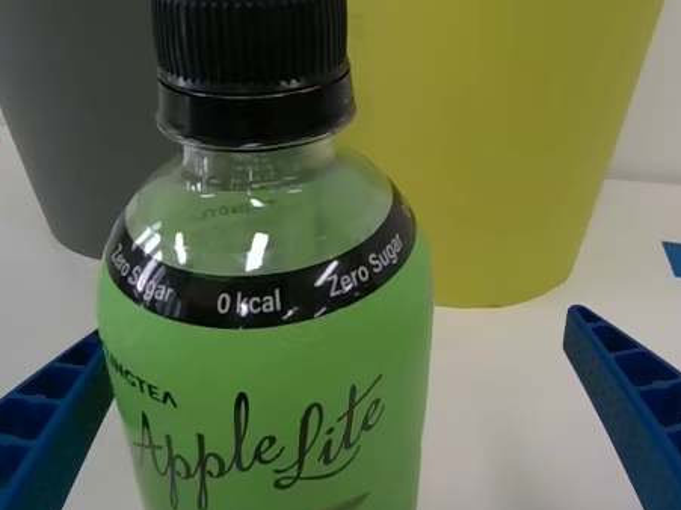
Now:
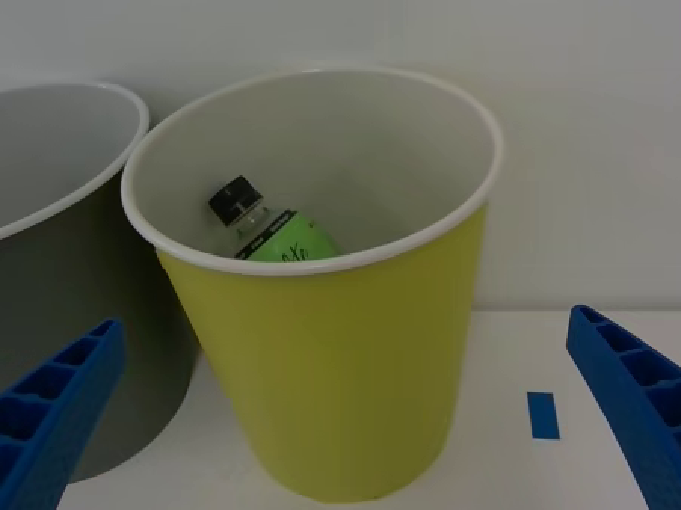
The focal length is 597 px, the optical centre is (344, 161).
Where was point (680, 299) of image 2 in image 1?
out of view
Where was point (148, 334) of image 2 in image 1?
hidden
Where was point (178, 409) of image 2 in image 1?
hidden
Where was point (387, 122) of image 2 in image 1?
out of view
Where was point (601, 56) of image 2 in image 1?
out of view
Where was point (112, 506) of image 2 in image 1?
hidden
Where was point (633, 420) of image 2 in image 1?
on the gripper
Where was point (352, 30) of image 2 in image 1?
out of view
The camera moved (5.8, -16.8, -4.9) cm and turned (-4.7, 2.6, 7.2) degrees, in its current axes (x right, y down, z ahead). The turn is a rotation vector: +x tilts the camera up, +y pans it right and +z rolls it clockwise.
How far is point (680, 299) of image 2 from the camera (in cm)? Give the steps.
Match in image 1: out of view, so can't triangulate
Depth by eye ≈ 49.4 cm
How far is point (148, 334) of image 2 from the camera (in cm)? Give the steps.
Match in image 1: hidden, so can't triangulate
Depth by eye ≈ 39.9 cm
